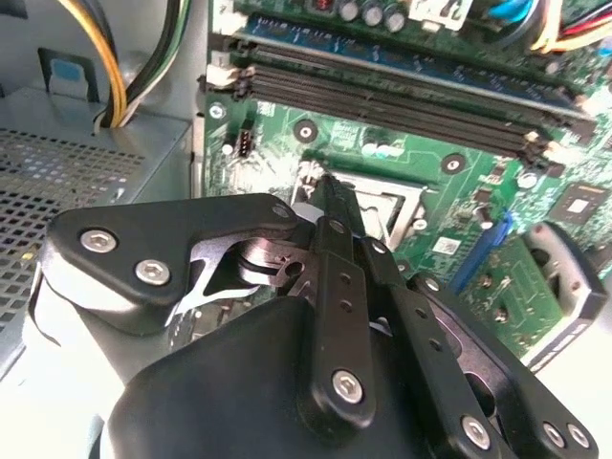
1. Can you tell if the point at (487, 354) is closer to the camera than the point at (312, 128)? (yes/no)
Yes
2. Tell which is farther away: the point at (493, 441) or the point at (491, 54).
The point at (491, 54)
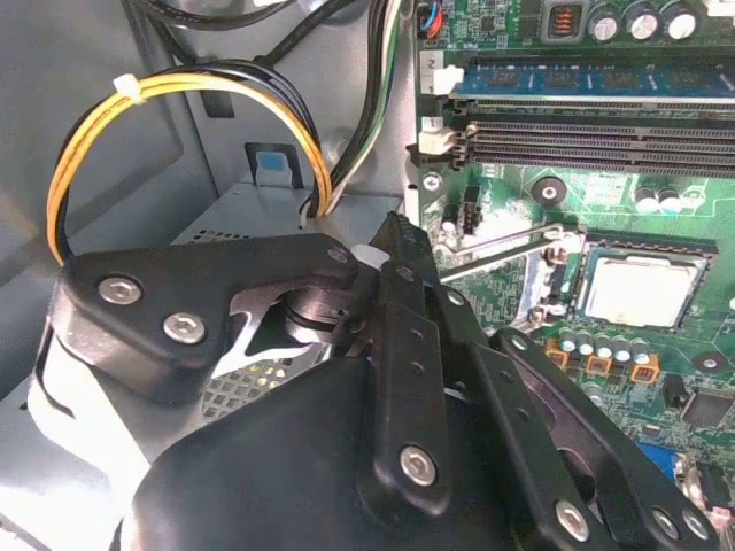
3. Can you tell if the point at (463, 363) is closer to the camera than the point at (214, 215)? (yes/no)
Yes
4. Tell which is farther away: the point at (364, 433) or the point at (631, 178).
The point at (631, 178)
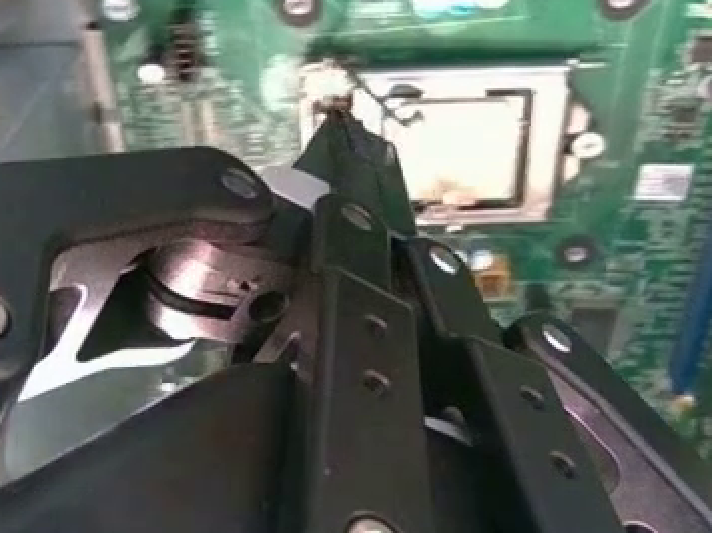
5. Can you tell if the point at (247, 413) is closer to the camera than the point at (518, 61)? (yes/no)
Yes
6. Tell which is farther away: the point at (640, 361) or the point at (542, 193).
The point at (640, 361)
